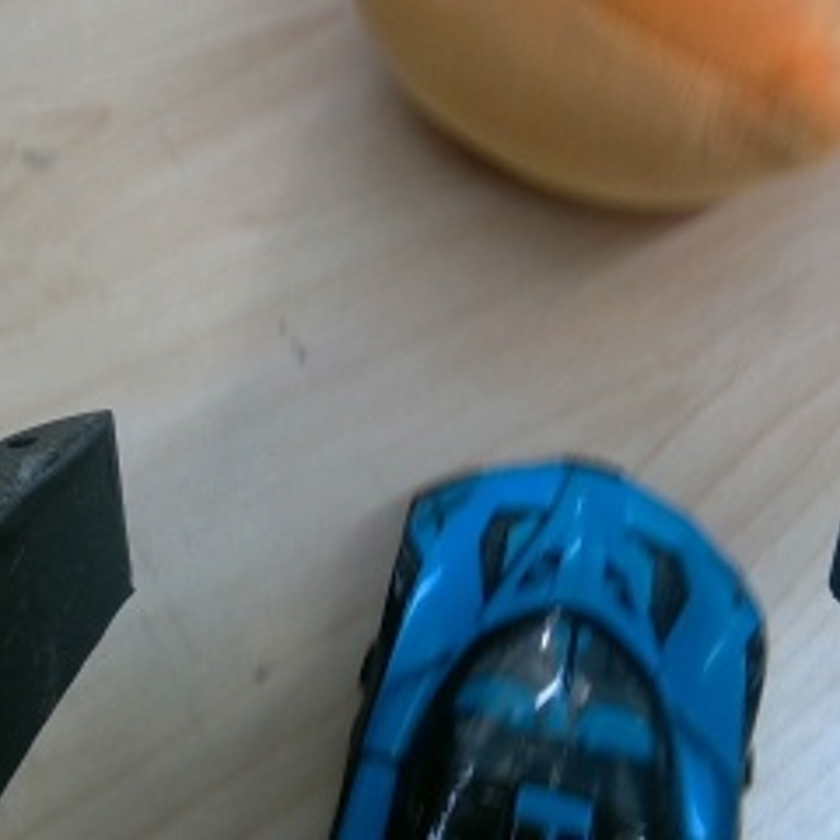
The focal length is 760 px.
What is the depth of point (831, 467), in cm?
16.6
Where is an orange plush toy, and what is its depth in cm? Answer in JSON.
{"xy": [642, 103], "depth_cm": 13.2}
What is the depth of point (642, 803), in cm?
11.4
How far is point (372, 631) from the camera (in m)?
0.154
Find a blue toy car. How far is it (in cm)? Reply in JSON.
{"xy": [561, 677], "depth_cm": 12.2}
